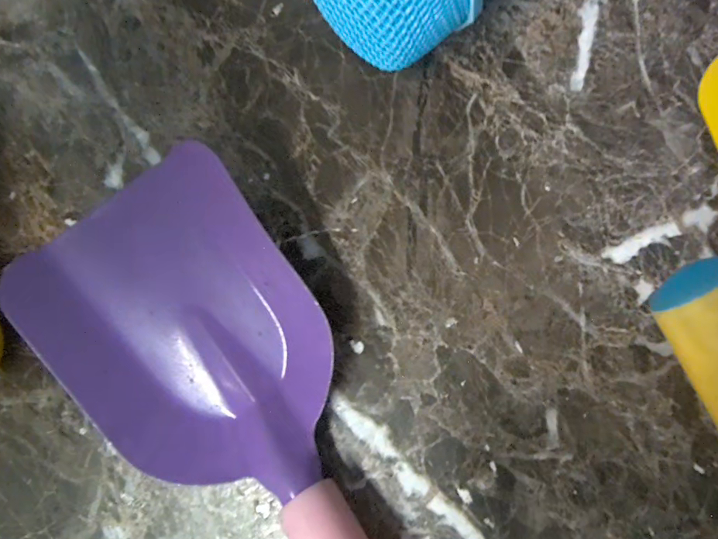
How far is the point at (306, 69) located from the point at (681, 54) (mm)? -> 129
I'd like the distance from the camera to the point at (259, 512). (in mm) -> 173
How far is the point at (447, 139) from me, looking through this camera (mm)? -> 175
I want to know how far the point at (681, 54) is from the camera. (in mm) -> 157
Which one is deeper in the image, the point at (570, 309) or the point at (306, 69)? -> point at (306, 69)
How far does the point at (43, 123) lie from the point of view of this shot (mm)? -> 216
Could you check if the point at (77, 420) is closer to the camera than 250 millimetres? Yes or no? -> yes
